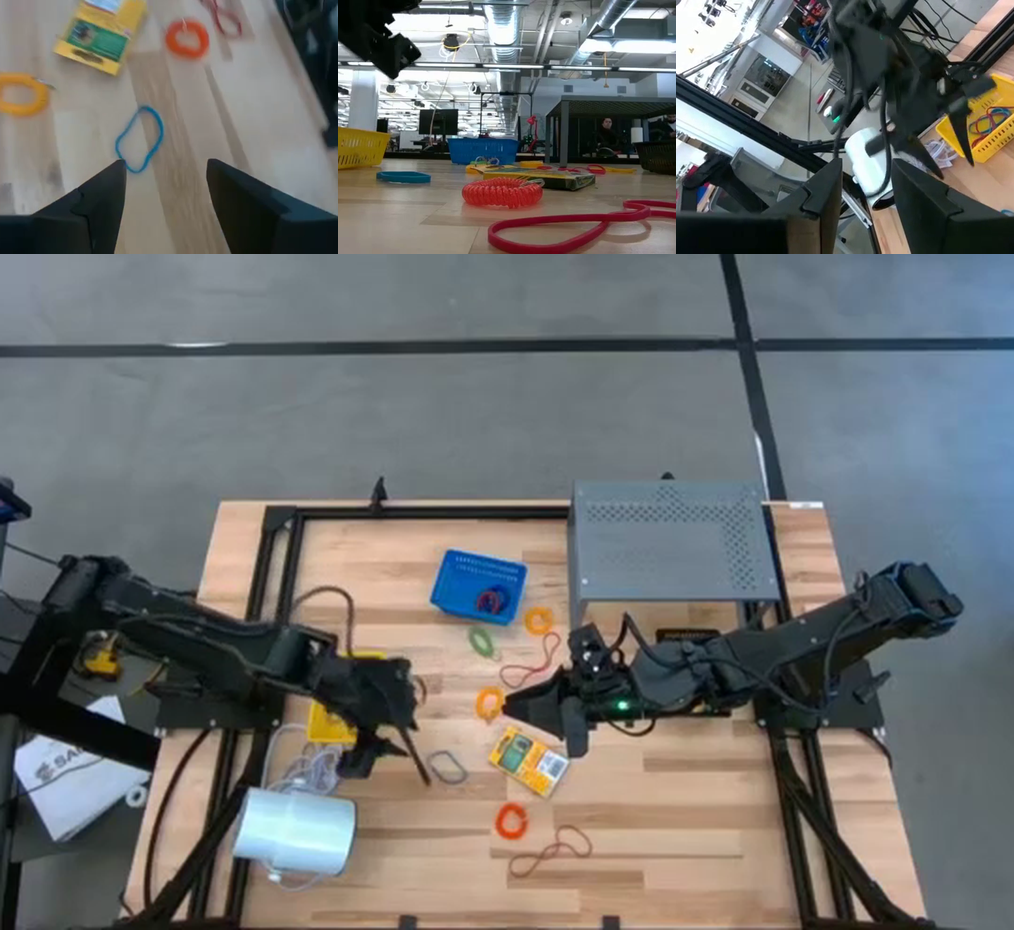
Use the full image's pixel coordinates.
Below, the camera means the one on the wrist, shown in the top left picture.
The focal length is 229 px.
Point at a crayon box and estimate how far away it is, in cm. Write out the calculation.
Location: (100, 36)
Edge pixels: (74, 14), (130, 40)
Span in the image = √((130 - 74)² + (40 - 14)²) = 62 px
Real span ≈ 6.8 cm
Depth = focal length · real span / span in the image = 229 · 6.8 / 62 = 25.1 cm
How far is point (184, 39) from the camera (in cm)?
27.8
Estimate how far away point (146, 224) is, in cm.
21.7
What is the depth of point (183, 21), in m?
0.28
